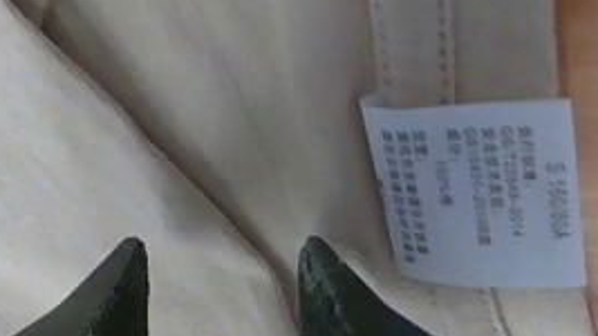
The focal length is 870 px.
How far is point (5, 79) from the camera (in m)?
0.15
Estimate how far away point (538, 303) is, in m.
0.15
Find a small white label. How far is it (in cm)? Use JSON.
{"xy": [471, 187], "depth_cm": 12.9}
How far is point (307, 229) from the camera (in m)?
0.15
